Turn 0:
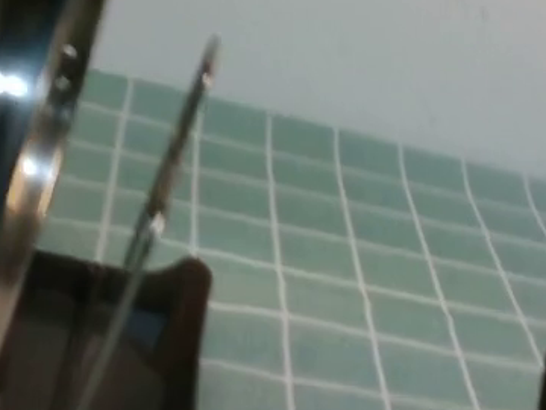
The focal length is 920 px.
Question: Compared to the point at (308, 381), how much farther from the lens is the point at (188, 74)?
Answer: around 0.178 metres

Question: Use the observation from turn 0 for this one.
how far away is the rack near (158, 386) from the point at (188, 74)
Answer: around 0.271 metres

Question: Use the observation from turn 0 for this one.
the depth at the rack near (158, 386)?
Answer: around 0.410 metres

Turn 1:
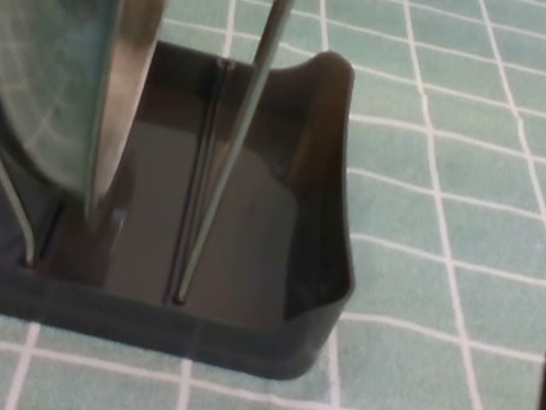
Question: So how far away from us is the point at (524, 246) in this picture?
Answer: around 0.391 metres

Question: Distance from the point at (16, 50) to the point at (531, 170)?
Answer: around 0.288 metres

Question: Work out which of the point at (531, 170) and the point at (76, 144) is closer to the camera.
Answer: the point at (76, 144)

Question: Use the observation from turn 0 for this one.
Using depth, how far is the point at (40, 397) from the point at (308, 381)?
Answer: around 0.128 metres

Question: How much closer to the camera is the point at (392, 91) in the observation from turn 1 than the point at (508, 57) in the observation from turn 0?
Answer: 0.177 metres

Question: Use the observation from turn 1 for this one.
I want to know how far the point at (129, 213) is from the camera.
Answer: around 0.345 metres

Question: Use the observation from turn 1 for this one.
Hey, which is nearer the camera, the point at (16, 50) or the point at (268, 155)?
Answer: the point at (16, 50)

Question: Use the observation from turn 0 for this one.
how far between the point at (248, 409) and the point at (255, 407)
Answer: around 0.004 metres

